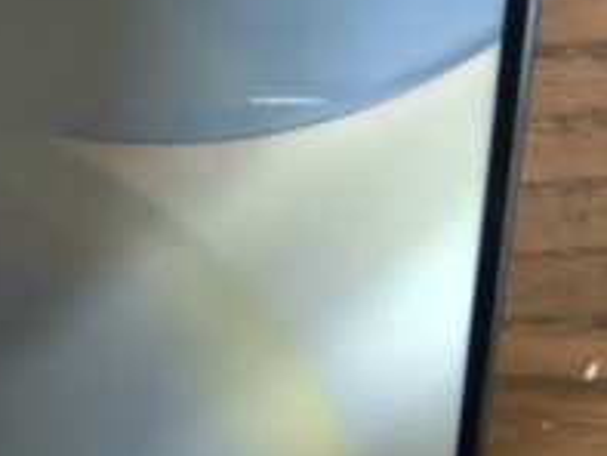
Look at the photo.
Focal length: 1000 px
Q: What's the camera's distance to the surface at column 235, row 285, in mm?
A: 76 millimetres
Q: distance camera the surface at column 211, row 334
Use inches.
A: 3.0 inches
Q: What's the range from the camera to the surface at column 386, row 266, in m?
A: 0.079 metres
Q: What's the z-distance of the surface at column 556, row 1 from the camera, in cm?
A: 8.4 centimetres
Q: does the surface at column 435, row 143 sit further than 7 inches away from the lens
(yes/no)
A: no
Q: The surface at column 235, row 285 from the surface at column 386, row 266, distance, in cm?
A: 1.1 centimetres
